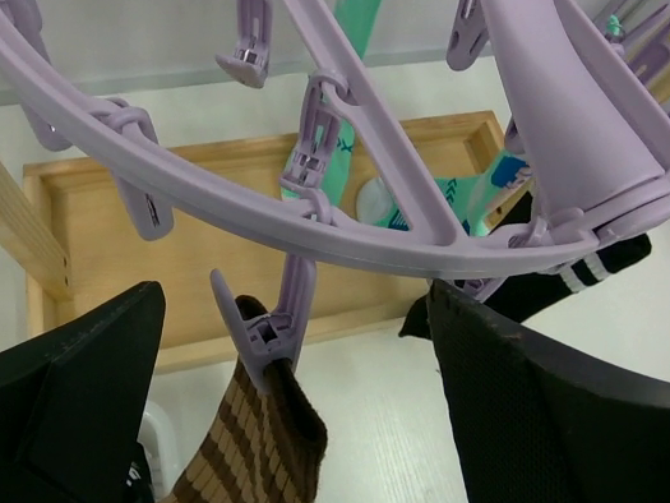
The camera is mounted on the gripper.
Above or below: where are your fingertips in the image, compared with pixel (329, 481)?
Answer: above
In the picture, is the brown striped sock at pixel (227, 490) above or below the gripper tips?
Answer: below
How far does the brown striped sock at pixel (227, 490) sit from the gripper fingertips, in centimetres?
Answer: 12.1
